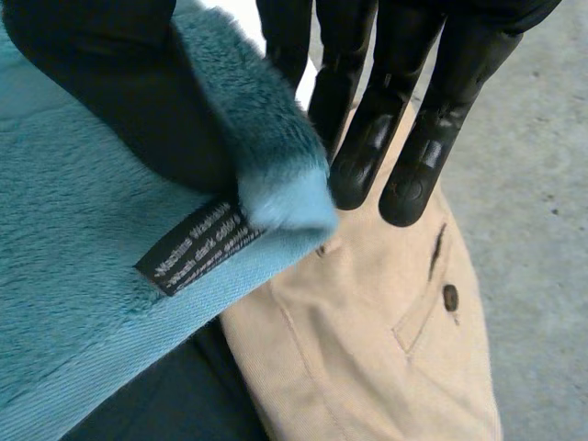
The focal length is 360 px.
depth of point (212, 421)
Report lengths in centimeters.
14.6
What distance separates the beige garment @ (386, 321) from the camera (centimeters)?
15.9
What's the depth of point (208, 351) in this frame (centimeters)?
15.2
What's the depth of point (499, 277) in this frame (centimeters)?
57.0
